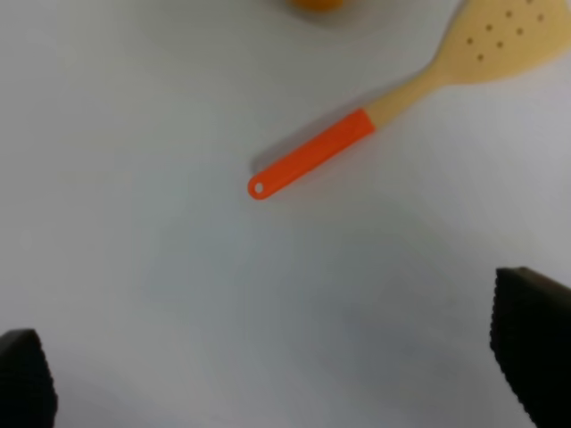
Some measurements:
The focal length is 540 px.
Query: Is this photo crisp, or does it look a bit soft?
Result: A bit soft
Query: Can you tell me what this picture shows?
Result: A tan spatula with an orange-red handle lies on a pale surface, with part of a rounded orange object at the top edge and dark gripper fingers at the lower left and right.
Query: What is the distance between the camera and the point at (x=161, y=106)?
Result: The z-distance from the camera to the point at (x=161, y=106) is 31.2 centimetres.
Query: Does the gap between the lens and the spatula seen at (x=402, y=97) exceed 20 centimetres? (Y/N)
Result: Y
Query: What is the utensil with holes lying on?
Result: A plain, pale surface
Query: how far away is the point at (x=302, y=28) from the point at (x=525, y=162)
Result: The point at (x=525, y=162) and the point at (x=302, y=28) are 13.0 centimetres apart.
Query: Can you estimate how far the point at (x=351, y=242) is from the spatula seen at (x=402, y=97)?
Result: Straight-line distance, the spatula seen at (x=402, y=97) to the point at (x=351, y=242): 7.6 centimetres.
